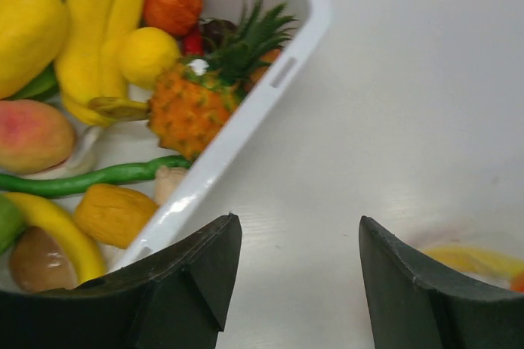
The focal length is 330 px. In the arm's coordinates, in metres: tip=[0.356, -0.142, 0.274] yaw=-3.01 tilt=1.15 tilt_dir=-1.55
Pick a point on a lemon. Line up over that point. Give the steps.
Lemon: pixel (149, 52)
Going straight down, the gripper lands at: (256, 250)
Error right in the image ≈ -0.128 m
Error up in the image ≈ 0.202 m
Image right, in the arm's axes = (cos(yaw), sin(yaw)) = (cos(-3.01), sin(-3.01)) = (-0.991, -0.131)
Image up, in the arm's axes = (-sin(yaw), cos(yaw)) = (0.131, -0.991)
Move = error right · image right + error up · image up = -0.128 · (-0.991, -0.131) + 0.202 · (0.131, -0.991) = (0.153, -0.183) m
New position = tip + move = (0.356, -0.142) + (0.153, -0.183) = (0.509, -0.325) m
Distance to move = √(0.153² + (-0.183)²) = 0.239 m
Lined up before moving (within 0.02 m)? 0.239 ≥ 0.02, so no
